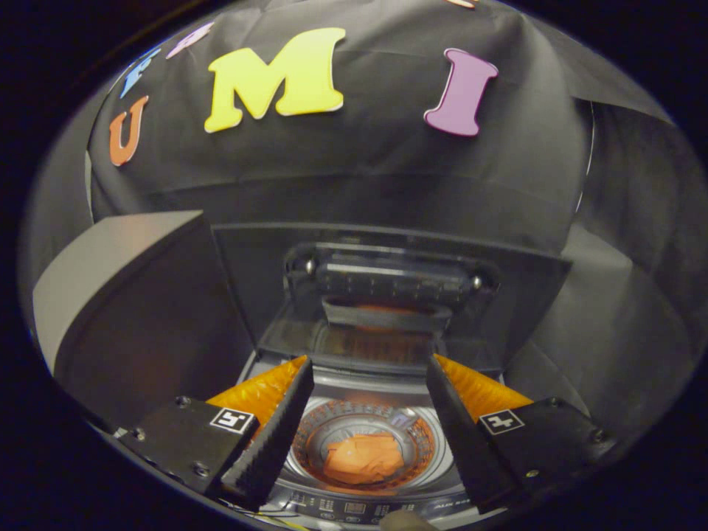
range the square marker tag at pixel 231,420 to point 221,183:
64.9 centimetres
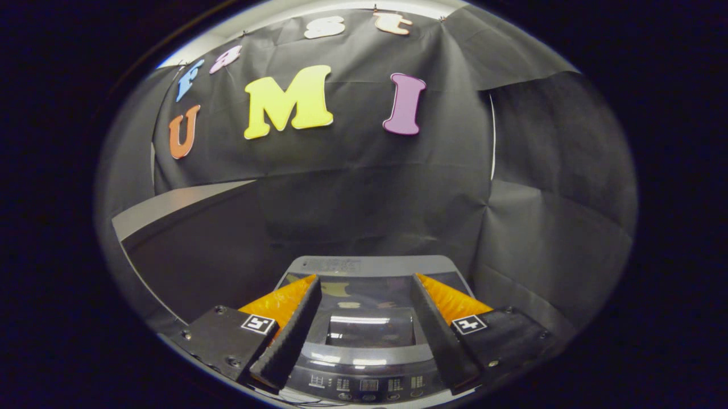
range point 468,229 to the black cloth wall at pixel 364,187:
33.1 centimetres
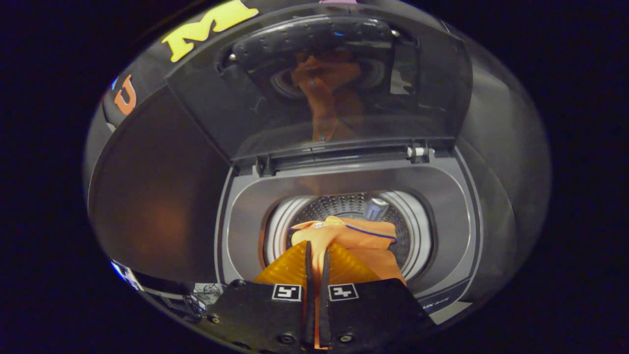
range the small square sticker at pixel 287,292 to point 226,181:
22.9 centimetres
